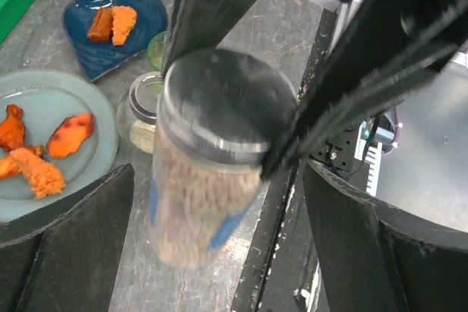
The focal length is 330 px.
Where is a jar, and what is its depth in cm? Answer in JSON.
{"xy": [228, 99], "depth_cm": 12.3}
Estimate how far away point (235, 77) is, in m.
0.131
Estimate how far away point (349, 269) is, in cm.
9.8
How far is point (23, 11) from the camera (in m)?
0.525
